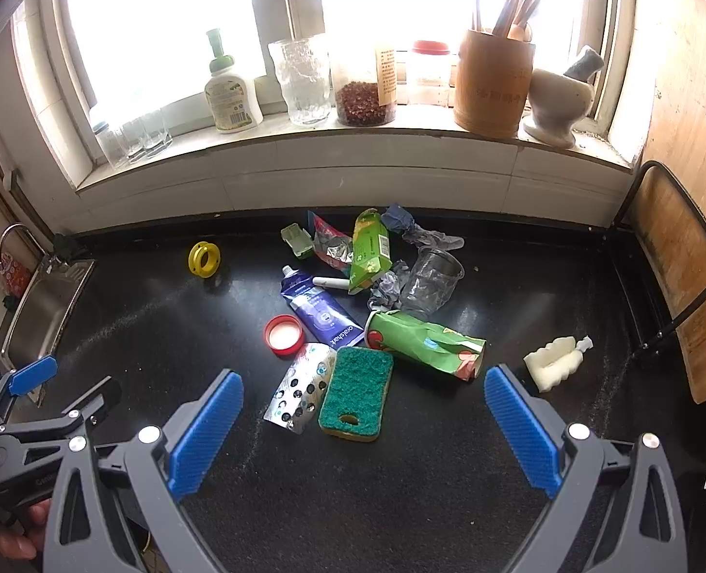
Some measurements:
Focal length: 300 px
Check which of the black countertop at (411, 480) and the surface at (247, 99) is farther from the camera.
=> the surface at (247, 99)
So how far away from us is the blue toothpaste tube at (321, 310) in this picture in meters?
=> 0.377 metres
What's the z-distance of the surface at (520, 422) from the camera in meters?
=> 0.082 metres
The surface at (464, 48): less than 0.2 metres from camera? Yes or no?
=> no
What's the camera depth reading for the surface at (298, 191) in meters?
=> 0.430 metres
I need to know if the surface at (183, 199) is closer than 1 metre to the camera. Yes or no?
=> yes
